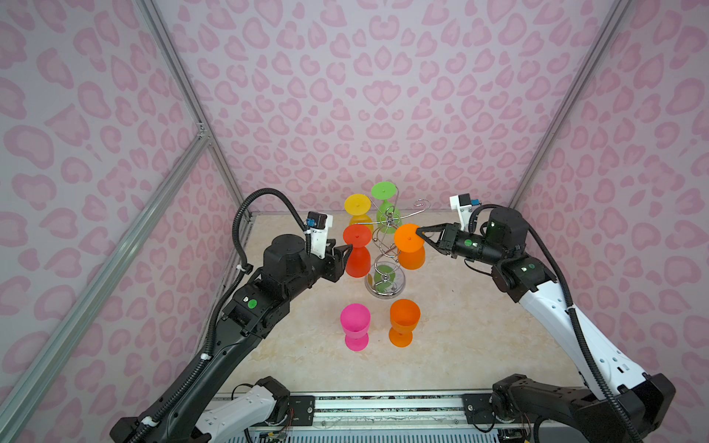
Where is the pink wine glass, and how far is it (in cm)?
(355, 318), 82.7 cm
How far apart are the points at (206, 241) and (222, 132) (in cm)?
39.0
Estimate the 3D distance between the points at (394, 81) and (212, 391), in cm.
90.8
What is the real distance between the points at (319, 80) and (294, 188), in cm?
44.3
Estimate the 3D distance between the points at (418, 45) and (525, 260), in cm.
66.6
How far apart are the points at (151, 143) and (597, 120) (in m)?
1.256
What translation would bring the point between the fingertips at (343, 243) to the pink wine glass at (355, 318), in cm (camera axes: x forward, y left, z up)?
16.3, -2.4, -22.8
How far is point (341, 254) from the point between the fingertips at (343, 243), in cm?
8.3
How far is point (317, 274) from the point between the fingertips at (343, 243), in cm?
13.1
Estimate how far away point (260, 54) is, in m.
0.802
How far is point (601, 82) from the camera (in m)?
0.792
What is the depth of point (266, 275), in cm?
47.7
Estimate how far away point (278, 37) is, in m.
0.768
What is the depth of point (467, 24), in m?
0.755
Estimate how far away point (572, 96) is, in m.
0.857
